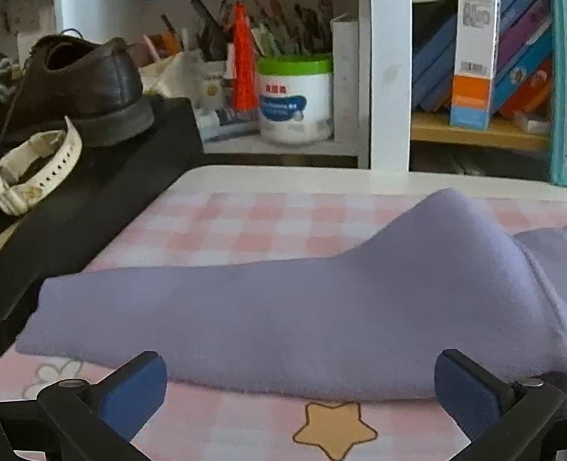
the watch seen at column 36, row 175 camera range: 341 mm
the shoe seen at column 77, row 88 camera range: 390 mm
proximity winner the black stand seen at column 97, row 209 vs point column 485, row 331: point column 485, row 331
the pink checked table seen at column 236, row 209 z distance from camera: 406 mm
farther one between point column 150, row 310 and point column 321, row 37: point column 321, row 37
